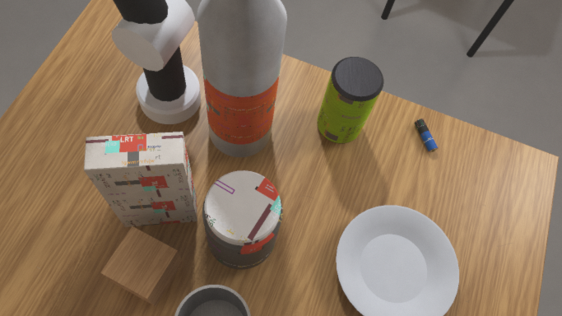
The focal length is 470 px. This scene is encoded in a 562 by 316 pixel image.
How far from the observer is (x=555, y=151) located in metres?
1.76

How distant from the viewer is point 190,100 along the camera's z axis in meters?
0.65

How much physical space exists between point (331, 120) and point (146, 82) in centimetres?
26.0

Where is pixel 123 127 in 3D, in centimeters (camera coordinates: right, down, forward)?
(-22.0, -4.3, 65.8)

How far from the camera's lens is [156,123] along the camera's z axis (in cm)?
66.6

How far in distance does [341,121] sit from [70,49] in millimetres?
417

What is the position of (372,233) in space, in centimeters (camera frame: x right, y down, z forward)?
(12.0, 9.9, 61.7)

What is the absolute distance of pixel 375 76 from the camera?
583 mm

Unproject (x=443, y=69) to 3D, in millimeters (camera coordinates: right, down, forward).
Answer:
(645, -352, 1875)

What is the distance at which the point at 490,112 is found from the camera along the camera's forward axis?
1.81m

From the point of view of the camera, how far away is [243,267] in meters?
0.57

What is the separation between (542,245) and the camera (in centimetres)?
63.8

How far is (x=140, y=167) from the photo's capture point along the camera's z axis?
44.3 cm

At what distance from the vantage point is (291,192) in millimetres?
639

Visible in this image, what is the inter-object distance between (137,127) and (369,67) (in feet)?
1.07
